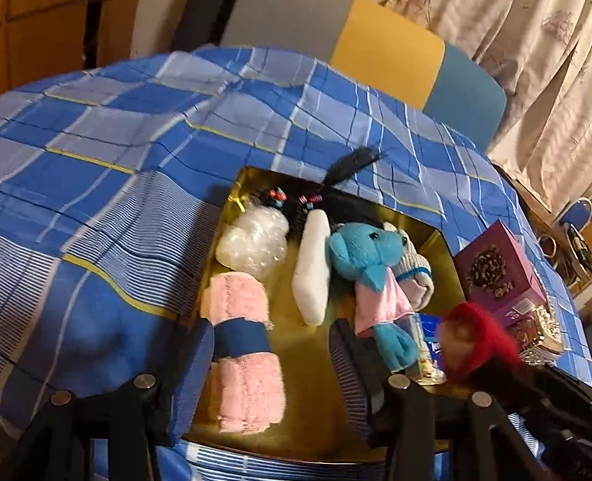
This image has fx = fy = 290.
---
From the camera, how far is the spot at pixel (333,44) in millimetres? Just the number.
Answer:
836
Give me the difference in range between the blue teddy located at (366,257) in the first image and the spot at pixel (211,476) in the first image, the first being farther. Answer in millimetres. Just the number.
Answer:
113
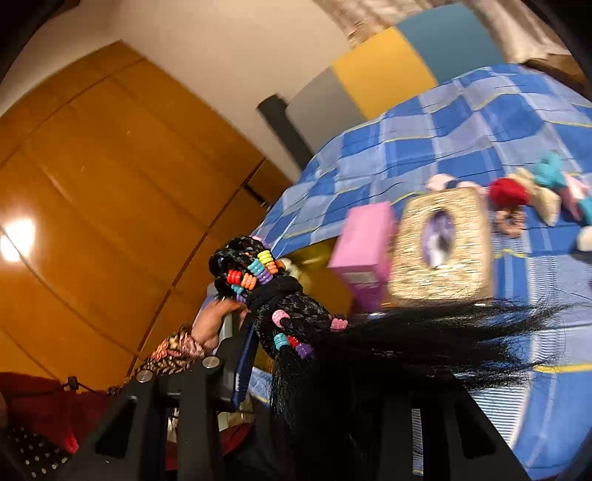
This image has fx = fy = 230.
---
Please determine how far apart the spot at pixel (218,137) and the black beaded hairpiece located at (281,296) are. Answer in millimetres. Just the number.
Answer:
1592
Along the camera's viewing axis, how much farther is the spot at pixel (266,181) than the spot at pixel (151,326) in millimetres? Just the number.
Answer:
648
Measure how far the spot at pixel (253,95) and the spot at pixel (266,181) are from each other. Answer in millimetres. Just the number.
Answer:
636
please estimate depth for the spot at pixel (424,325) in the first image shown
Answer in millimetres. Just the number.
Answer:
277
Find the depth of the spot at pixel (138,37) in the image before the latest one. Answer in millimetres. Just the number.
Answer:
996
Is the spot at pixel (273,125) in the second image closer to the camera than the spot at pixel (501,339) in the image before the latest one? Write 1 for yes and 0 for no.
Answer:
0
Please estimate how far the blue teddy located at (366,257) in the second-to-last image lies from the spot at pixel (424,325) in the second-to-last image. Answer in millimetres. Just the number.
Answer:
101
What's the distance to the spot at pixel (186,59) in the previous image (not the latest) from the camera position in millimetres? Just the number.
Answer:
589
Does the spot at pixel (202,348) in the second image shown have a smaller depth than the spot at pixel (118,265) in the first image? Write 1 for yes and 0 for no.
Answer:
0
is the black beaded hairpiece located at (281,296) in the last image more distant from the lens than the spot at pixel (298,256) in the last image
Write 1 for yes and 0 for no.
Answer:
0
